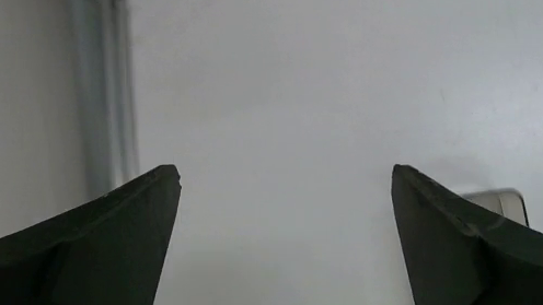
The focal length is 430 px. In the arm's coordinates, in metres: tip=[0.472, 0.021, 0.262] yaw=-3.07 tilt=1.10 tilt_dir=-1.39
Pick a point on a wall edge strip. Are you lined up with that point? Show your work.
Wall edge strip: pixel (110, 77)
Going straight down, the gripper lands at: (351, 196)
Offset right in the picture: about -0.259 m
Offset up in the picture: about 0.132 m
Picture right, in the arm's axes = (cos(yaw), sin(yaw)) = (cos(-3.07), sin(-3.07)) = (-0.997, -0.072)
Picture up, in the arm's axes = (-sin(yaw), cos(yaw)) = (0.072, -0.997)
Move = offset right * picture right + offset up * picture up = -0.259 * (-0.997, -0.072) + 0.132 * (0.072, -0.997) = (0.268, -0.113) m
Target = tip + move = (0.472, 0.021) + (0.268, -0.113) = (0.740, -0.092) m
Distance to move = sqrt(0.268^2 + (-0.113)^2) = 0.291 m
Lined up (within 0.02 m)? 0.291 >= 0.02, so no
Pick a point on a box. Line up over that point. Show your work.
Box: pixel (501, 202)
Going straight down, the gripper lands at: (351, 196)
Offset right in the picture: about 0.126 m
Offset up in the picture: about -0.007 m
Picture right, in the arm's axes = (cos(yaw), sin(yaw)) = (cos(-3.07), sin(-3.07)) = (-0.997, -0.072)
Picture up, in the arm's axes = (-sin(yaw), cos(yaw)) = (0.072, -0.997)
Move = offset right * picture right + offset up * picture up = 0.126 * (-0.997, -0.072) + (-0.007) * (0.072, -0.997) = (-0.126, -0.002) m
Target = tip + move = (0.472, 0.021) + (-0.126, -0.002) = (0.346, 0.019) m
Distance to move = sqrt((-0.126)^2 + (-0.002)^2) = 0.126 m
Lined up before the move (within 0.02 m)? 0.126 >= 0.02, so no
